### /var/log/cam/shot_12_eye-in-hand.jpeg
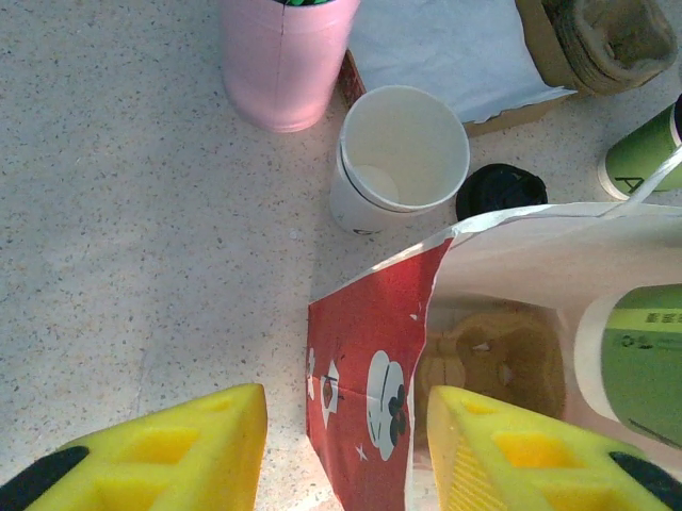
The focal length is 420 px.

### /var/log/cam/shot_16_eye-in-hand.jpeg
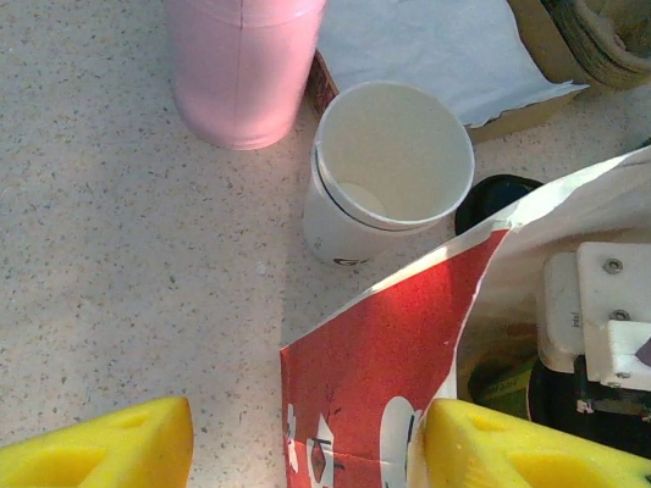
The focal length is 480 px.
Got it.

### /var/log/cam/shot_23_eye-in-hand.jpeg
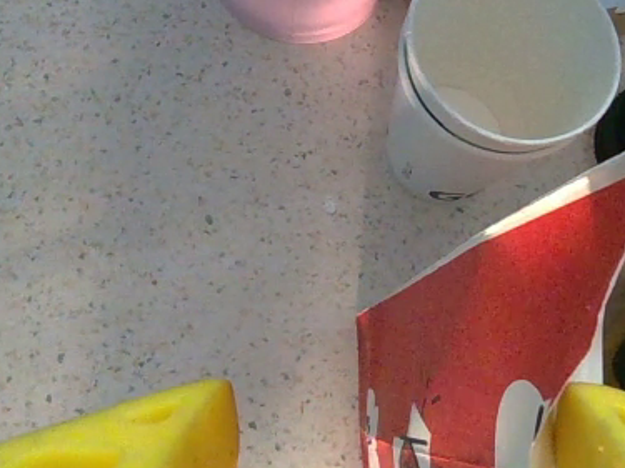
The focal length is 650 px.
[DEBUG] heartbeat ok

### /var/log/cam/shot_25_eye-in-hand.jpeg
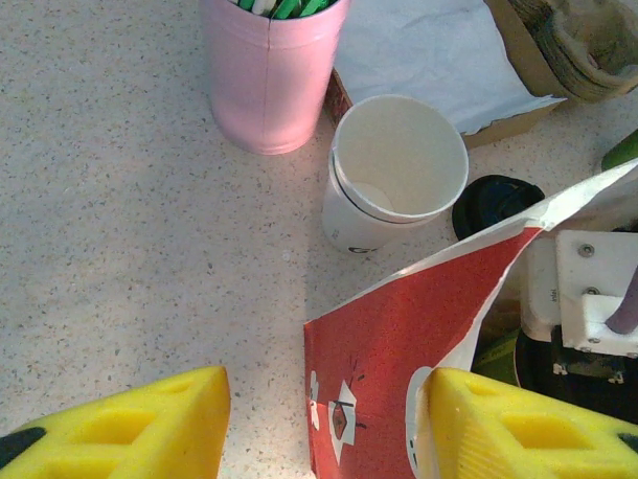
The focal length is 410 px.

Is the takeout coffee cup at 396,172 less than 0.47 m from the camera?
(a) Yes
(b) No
(a) Yes
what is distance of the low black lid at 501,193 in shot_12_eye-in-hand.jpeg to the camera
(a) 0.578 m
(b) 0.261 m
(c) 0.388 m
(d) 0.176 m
(c) 0.388 m
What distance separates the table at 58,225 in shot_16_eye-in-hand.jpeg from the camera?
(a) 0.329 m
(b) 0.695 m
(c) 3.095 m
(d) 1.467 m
(a) 0.329 m
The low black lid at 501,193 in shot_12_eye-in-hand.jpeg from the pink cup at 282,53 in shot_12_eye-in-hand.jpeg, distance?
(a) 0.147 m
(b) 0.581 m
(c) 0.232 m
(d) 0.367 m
(c) 0.232 m
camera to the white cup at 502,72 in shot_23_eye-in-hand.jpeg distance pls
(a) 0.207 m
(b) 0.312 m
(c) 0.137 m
(b) 0.312 m
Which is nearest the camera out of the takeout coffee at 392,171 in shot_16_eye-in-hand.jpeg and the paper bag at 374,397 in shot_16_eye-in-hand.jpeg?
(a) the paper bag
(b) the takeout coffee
(a) the paper bag
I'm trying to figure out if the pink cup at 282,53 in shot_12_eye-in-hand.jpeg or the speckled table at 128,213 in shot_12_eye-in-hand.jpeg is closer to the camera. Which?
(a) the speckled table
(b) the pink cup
(b) the pink cup
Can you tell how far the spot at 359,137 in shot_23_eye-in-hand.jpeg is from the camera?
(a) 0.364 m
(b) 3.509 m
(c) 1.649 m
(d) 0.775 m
(a) 0.364 m
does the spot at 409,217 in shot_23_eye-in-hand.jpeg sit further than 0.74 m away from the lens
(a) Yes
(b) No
(b) No
